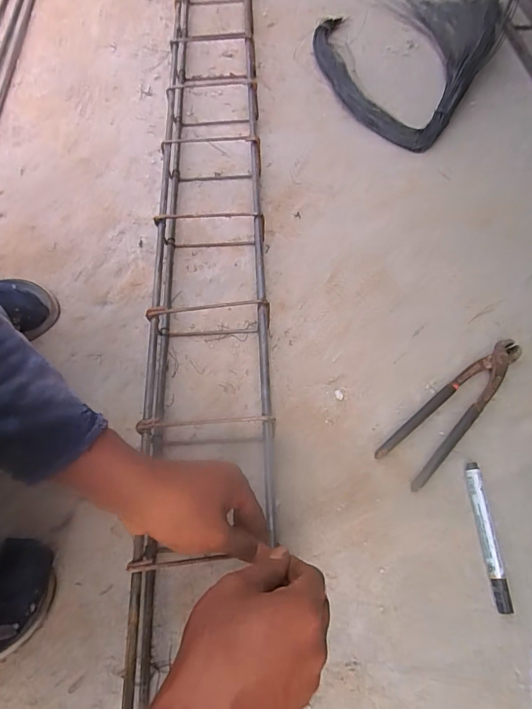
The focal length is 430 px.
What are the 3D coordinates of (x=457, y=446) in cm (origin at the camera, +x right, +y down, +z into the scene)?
(22.0, 10.5, 48.9)

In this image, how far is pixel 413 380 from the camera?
0.527 meters

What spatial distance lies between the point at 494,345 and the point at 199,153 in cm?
54.5

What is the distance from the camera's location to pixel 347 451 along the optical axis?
1.620ft

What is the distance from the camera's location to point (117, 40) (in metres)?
0.873

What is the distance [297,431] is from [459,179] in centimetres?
48.8

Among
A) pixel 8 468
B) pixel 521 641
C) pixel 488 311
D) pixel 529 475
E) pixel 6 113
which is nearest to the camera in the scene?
pixel 8 468

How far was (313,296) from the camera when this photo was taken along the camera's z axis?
586 millimetres

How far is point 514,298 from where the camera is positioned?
0.571 m

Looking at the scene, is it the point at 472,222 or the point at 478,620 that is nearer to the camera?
the point at 478,620

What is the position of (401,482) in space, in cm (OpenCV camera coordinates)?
(15.1, 14.3, 47.6)

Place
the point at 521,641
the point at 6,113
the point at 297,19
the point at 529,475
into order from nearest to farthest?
1. the point at 521,641
2. the point at 529,475
3. the point at 6,113
4. the point at 297,19

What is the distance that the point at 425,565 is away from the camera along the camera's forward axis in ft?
1.438

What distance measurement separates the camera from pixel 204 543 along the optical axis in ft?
1.093

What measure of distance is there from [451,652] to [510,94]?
83.6 centimetres

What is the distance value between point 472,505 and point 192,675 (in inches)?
13.22

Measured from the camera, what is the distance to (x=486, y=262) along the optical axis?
1.983ft

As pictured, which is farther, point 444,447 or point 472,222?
point 472,222

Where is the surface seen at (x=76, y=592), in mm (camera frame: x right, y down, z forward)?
(-200, 251, 444)

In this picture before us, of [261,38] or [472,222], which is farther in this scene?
[261,38]

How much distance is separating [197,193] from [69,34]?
1.926ft

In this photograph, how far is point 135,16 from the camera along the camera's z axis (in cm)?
96.1

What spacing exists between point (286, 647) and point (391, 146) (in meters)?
0.711
